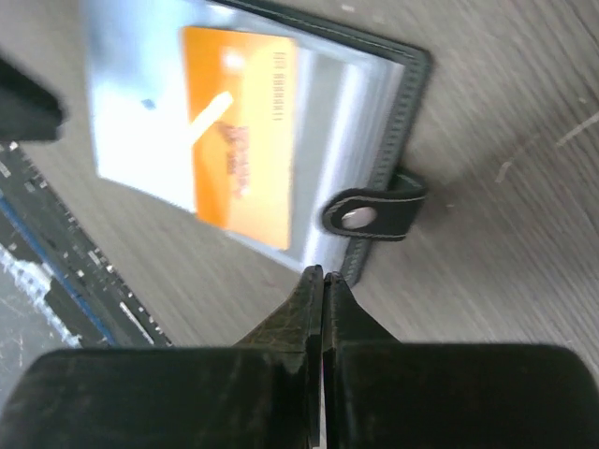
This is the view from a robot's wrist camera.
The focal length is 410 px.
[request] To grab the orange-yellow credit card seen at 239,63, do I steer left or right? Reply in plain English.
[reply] To grasp the orange-yellow credit card seen at 239,63, the jaws have to slide left.
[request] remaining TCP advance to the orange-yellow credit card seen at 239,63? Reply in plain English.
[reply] The forward offset of the orange-yellow credit card seen at 239,63 from the gripper's fingertips along the tool axis is 64 mm.
